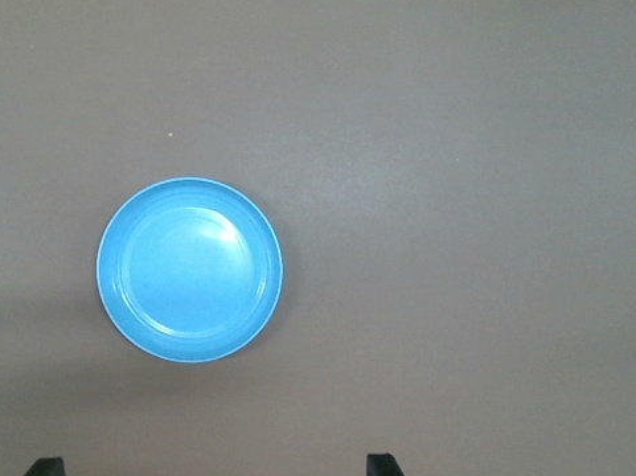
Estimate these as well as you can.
| TCP centering move for the plate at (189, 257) | 2.0 in to the left; 1.5 in up |
| fingertips to the plate along approach axis | 15.8 in |
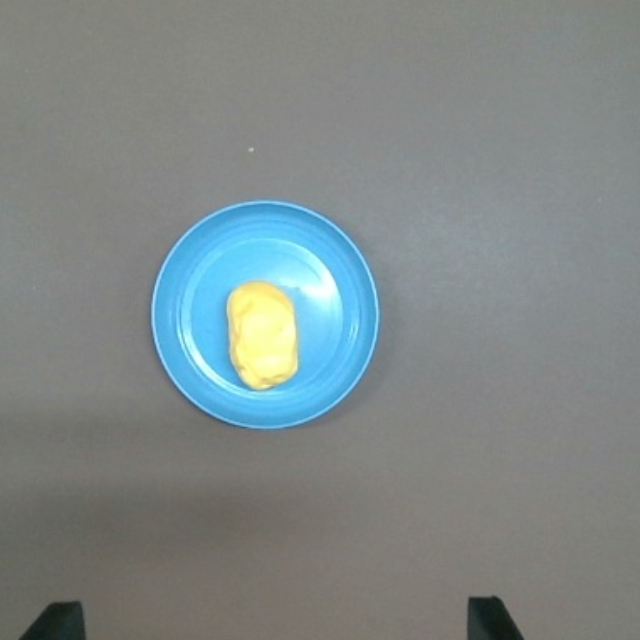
| TCP centering move for the yellow potato | 1.3 in to the left; 2.5 in up |
| fingertips to the yellow potato along approach axis | 15.1 in |
